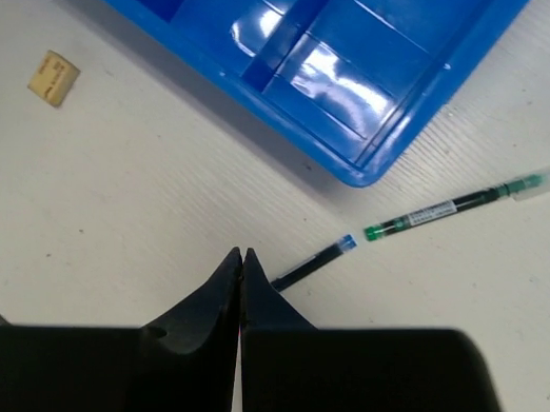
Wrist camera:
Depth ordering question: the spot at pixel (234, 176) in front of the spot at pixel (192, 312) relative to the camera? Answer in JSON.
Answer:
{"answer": false}
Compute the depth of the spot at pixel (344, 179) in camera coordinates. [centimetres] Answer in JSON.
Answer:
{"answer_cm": 20.1}
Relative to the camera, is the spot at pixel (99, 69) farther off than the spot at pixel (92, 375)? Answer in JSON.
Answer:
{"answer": true}
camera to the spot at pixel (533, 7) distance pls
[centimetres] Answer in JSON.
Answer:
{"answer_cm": 26.4}
